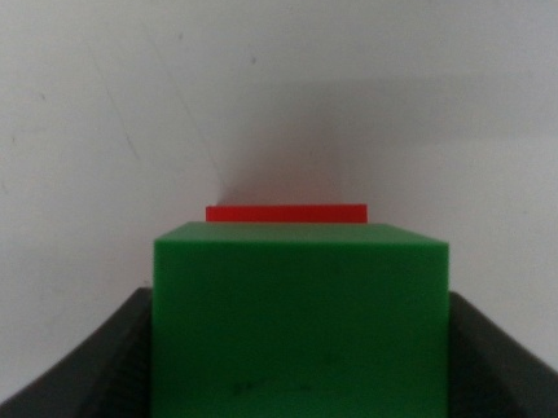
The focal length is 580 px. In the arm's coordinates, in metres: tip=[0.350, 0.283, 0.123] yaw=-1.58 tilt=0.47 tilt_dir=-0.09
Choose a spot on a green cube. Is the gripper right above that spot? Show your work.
Green cube: pixel (301, 307)
Where the gripper would land: (286, 345)
Offset right in the picture ≈ 0.001 m
Offset up in the picture ≈ 0.009 m
Picture right, in the arm's axes = (cos(yaw), sin(yaw)) = (cos(-1.58), sin(-1.58)) = (-0.009, -1.000)
Picture up, in the arm's axes = (-sin(yaw), cos(yaw)) = (1.000, -0.009)
Move = offset right × picture right + offset up × picture up = 0.001 × (-0.009, -1.000) + 0.009 × (1.000, -0.009) = (0.009, -0.001) m
New position = tip + move = (0.350, 0.283) + (0.009, -0.001) = (0.359, 0.282) m
Length of the move = √(0.009² + (-0.001)²) = 0.009 m
Lined up (within 0.02 m)? 0.009 < 0.02, so yes
